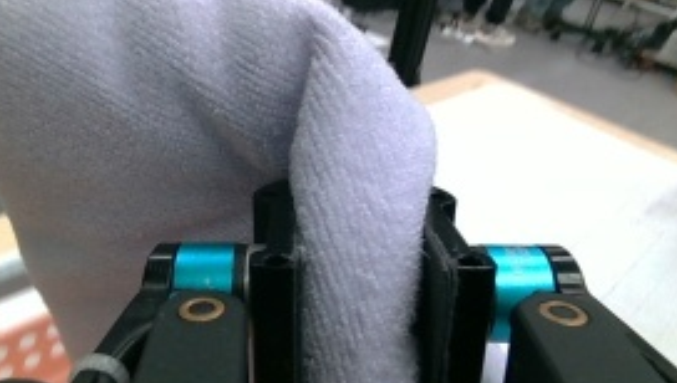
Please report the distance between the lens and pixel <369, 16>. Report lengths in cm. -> 328.0
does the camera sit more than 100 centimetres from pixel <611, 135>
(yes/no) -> no
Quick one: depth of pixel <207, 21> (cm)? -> 8.7
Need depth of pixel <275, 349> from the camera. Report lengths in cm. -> 7.7
